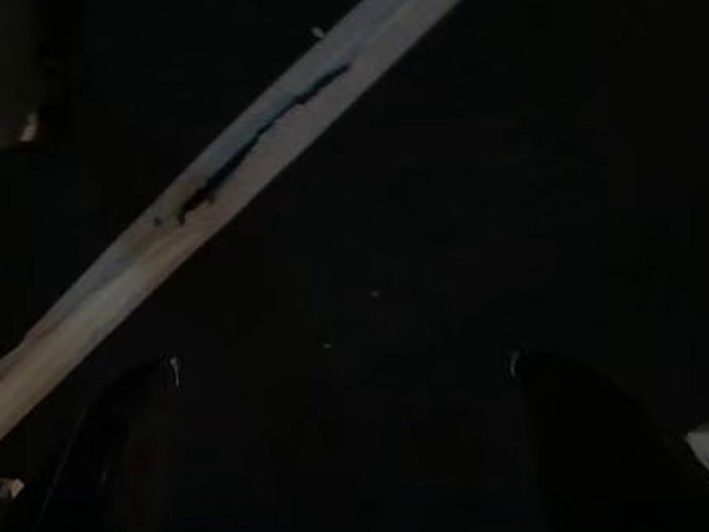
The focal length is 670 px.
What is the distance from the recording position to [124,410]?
0.08m

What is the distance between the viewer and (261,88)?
0.47 meters

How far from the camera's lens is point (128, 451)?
0.08m

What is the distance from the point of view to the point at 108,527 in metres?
0.07

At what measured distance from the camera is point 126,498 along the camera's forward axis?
76mm

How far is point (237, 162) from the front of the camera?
1.598 feet
